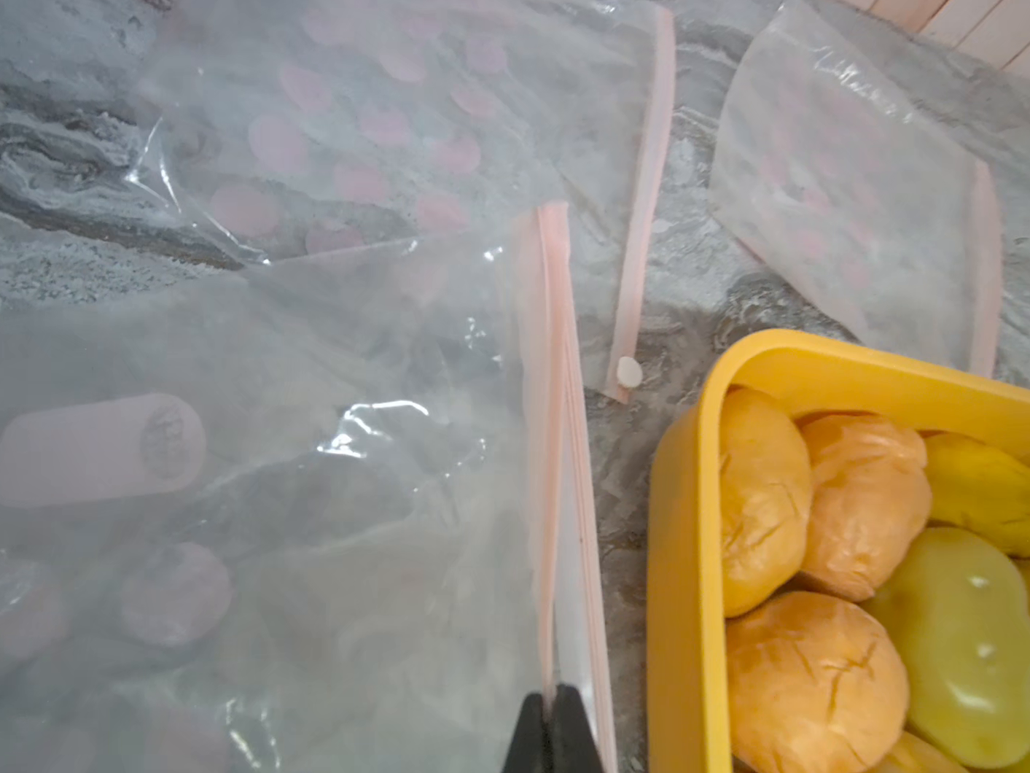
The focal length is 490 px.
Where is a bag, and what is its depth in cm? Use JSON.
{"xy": [848, 189], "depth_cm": 35.1}
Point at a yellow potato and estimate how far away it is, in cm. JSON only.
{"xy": [765, 472], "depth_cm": 18.1}
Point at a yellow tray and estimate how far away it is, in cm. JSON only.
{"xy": [814, 372], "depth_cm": 20.4}
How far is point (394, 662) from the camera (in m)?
0.183
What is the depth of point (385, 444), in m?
0.205
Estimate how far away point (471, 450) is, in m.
0.215
